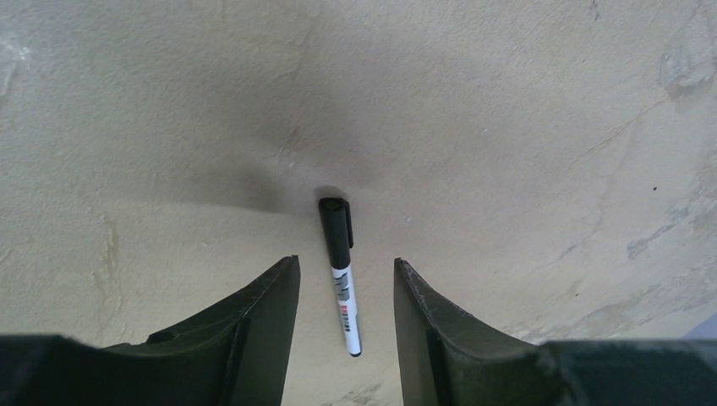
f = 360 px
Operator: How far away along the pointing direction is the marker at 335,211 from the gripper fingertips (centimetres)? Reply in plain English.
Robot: In the gripper's forward direction, the gap from the tips to the marker at 335,211 measures 2.5 cm.
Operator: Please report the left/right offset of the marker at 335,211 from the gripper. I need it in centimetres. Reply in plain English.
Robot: The off-center distance of the marker at 335,211 from the gripper centerline is 0.5 cm to the left.
